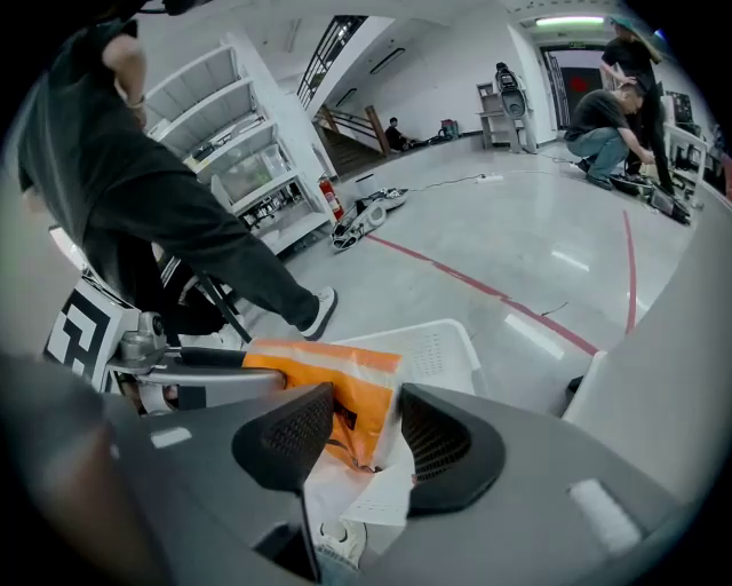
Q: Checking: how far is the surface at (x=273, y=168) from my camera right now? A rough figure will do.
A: 101 cm
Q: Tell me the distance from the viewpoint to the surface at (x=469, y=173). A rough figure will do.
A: 133 cm
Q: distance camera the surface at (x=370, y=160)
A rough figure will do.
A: 326 cm
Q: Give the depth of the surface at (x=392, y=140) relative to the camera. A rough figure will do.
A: 327 cm
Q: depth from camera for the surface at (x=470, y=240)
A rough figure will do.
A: 66 cm
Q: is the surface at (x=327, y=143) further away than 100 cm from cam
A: yes
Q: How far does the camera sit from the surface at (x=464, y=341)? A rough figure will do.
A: 21 cm
